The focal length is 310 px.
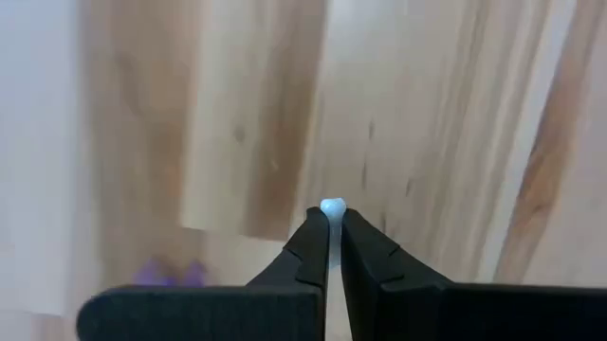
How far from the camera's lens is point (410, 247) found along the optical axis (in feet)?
0.414

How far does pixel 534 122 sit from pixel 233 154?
0.116 metres

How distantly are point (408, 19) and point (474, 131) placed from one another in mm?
49

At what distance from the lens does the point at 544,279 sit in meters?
0.131

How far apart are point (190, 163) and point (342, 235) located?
6.6 centimetres

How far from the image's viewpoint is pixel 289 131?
4.56 inches

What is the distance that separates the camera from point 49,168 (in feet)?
0.381

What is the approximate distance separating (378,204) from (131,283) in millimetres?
107

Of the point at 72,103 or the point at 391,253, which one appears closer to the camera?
the point at 391,253

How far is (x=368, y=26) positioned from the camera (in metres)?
0.109

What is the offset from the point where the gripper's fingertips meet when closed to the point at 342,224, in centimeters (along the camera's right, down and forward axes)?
(0.1, -0.4, -1.9)

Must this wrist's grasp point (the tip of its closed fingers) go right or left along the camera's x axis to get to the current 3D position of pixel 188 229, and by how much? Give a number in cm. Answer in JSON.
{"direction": "left", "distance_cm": 5.7}

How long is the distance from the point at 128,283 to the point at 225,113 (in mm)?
82

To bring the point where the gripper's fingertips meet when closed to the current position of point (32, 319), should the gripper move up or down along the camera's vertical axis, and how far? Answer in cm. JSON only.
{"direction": "down", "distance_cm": 4.3}

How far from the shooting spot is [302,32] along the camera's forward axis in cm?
10.9

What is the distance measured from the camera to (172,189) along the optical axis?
0.119 meters

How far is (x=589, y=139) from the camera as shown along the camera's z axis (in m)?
0.119

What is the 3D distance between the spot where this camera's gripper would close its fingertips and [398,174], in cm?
3.4

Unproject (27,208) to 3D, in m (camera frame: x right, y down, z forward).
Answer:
(-0.109, 0.014, 0.119)

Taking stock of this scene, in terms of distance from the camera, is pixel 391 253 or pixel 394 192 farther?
pixel 394 192

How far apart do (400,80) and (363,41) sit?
20 mm

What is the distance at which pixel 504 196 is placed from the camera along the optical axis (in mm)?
123

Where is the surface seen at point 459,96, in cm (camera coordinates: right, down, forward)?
(5.8, -2.9, 11.5)

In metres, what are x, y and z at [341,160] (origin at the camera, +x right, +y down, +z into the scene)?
(0.014, -0.005, 0.118)
